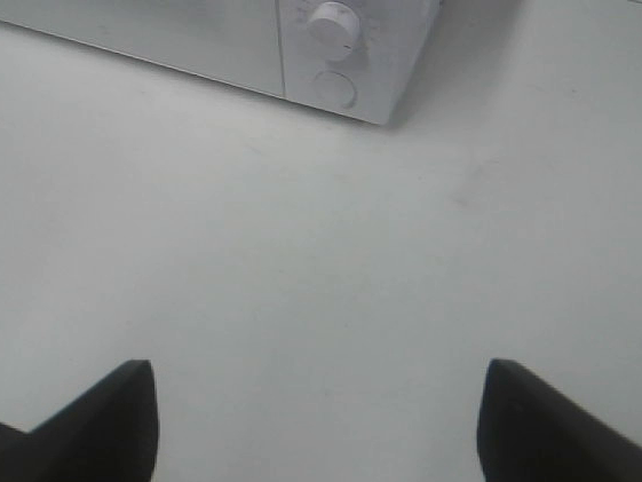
- the microwave @ [236, 41] side-to-side offset from the fingertips: Left by 2.2 inches
- remaining stroke from the fingertips to the microwave @ [236, 41]: 15.3 inches
- up-down alignment to the microwave @ [236, 41], tool frame: Up by 2.6 inches
